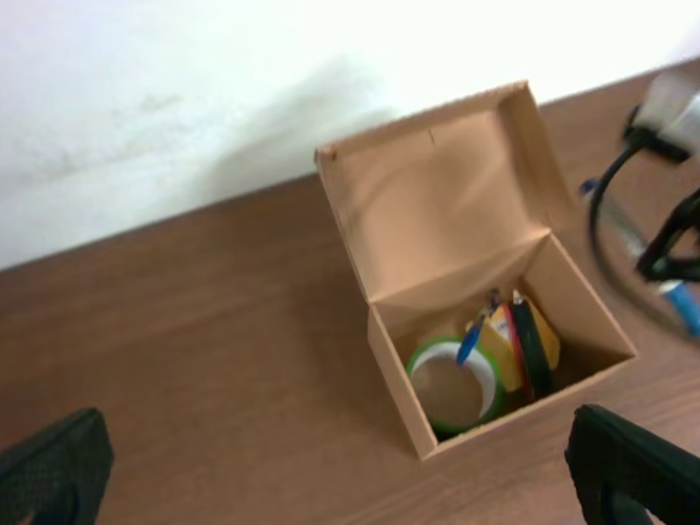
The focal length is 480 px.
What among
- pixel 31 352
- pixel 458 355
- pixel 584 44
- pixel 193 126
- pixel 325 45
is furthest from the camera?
pixel 584 44

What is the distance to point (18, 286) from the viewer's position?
0.57 metres

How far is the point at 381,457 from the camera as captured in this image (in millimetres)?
461

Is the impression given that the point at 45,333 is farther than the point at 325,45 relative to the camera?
Yes

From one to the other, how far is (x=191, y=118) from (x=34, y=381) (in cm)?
33.4

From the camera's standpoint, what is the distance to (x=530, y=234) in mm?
446

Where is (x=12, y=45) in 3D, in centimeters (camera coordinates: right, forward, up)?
(-26.2, 36.1, 16.8)

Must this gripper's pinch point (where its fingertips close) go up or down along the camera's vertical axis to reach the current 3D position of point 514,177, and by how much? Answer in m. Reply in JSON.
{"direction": "up", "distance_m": 0.114}

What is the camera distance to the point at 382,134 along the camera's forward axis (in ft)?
1.35

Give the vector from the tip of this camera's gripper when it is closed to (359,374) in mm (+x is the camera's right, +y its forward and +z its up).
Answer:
(12, 405, -84)

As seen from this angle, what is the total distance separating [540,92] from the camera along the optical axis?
647 millimetres

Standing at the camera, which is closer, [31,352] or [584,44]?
[31,352]

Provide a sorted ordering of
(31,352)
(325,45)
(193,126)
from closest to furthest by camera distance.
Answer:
(325,45)
(193,126)
(31,352)

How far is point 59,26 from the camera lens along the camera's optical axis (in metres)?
0.36

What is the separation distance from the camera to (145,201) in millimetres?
566

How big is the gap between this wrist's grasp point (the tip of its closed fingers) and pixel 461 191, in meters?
0.37

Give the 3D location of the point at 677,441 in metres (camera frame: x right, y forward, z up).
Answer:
(0.317, 0.456, -0.173)

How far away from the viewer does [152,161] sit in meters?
0.51

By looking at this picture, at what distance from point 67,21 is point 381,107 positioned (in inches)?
12.87

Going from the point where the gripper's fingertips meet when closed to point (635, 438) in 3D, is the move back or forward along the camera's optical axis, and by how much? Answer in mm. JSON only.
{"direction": "back", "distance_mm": 18}

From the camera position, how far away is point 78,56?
386 millimetres

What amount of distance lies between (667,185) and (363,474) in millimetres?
511

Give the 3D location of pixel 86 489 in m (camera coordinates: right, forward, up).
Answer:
(-0.049, 0.086, -0.042)

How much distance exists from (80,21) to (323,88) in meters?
0.23

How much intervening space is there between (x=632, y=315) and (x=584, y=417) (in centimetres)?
50.2

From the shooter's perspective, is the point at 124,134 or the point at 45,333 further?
the point at 45,333

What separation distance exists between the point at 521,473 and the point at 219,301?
1.193 feet
